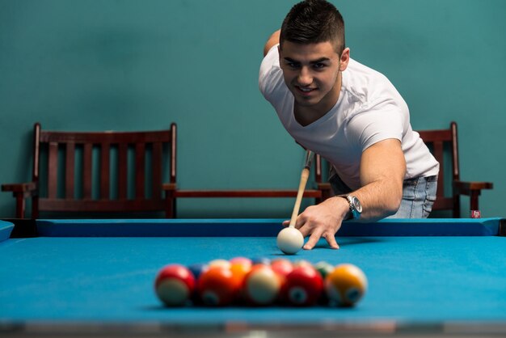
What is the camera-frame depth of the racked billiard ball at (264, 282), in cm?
185.9
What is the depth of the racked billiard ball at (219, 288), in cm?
186.6
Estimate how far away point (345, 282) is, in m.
1.85
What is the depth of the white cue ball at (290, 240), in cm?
237.9
